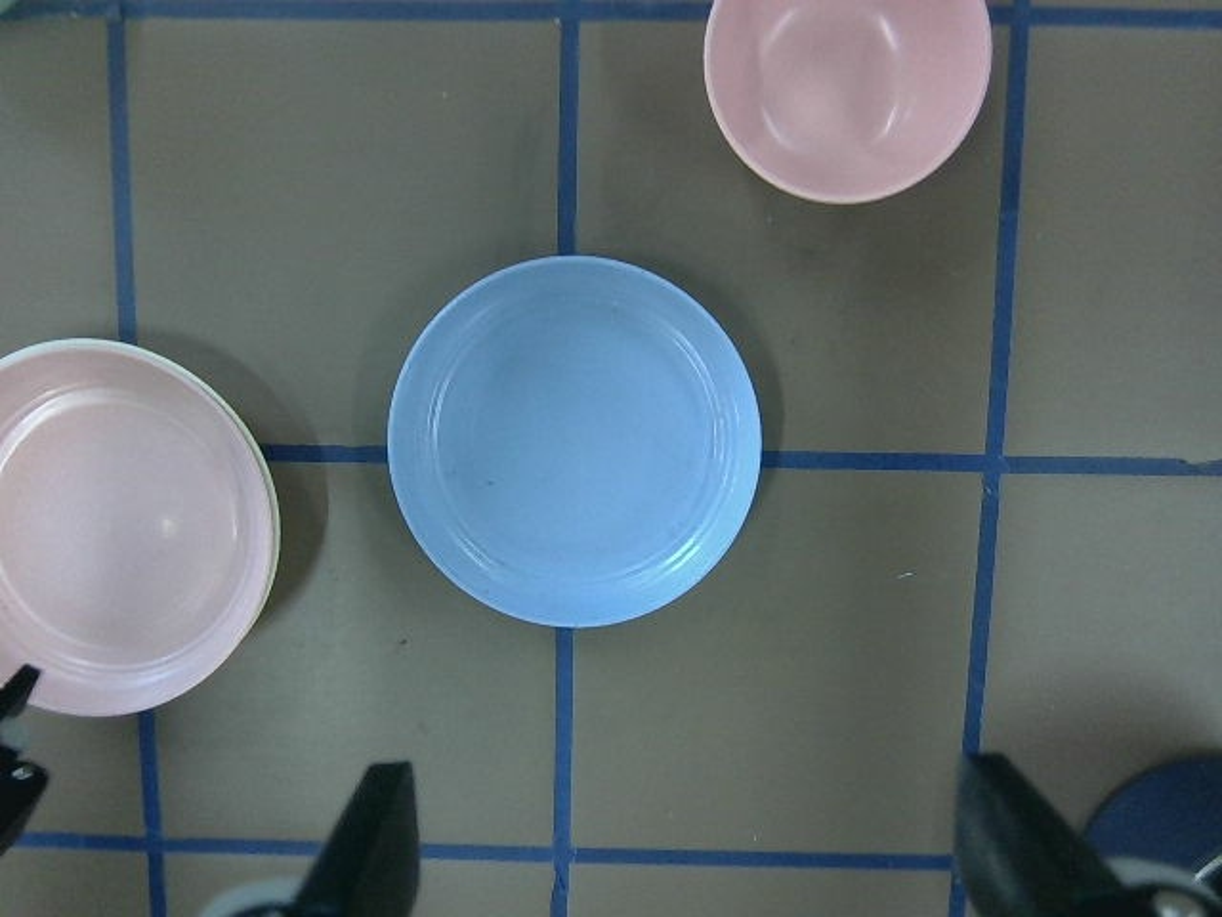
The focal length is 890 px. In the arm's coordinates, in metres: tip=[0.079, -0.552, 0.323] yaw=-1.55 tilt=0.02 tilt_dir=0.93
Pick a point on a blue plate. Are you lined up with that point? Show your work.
Blue plate: pixel (575, 434)
Where the gripper would land: (648, 501)
Offset right in the image ≈ -0.040 m
Offset up in the image ≈ 0.038 m
Image right, in the arm's axes = (cos(yaw), sin(yaw)) = (cos(-1.55), sin(-1.55)) = (0.021, -1.000)
Image up, in the arm's axes = (-sin(yaw), cos(yaw)) = (1.000, 0.021)
Move = offset right · image right + offset up · image up = -0.040 · (0.021, -1.000) + 0.038 · (1.000, 0.021) = (0.037, 0.041) m
Goal = tip + move = (0.079, -0.552) + (0.037, 0.041) = (0.116, -0.511) m
Distance to move = √(0.037² + 0.041²) = 0.055 m
Lined up (within 0.02 m)? 0.055 ≥ 0.02, so no
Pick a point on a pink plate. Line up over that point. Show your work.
Pink plate: pixel (138, 497)
Where the gripper would land: (648, 501)
Offset right in the image ≈ -0.289 m
Offset up in the image ≈ 0.008 m
Image right, in the arm's axes = (cos(yaw), sin(yaw)) = (cos(-1.55), sin(-1.55)) = (0.021, -1.000)
Image up, in the arm's axes = (-sin(yaw), cos(yaw)) = (1.000, 0.021)
Move = offset right · image right + offset up · image up = -0.289 · (0.021, -1.000) + 0.008 · (1.000, 0.021) = (0.002, 0.289) m
Goal = tip + move = (0.079, -0.552) + (0.002, 0.289) = (0.081, -0.263) m
Distance to move = √(0.002² + 0.289²) = 0.289 m
Lined up before the move (within 0.02 m)? 0.289 ≥ 0.02, so no
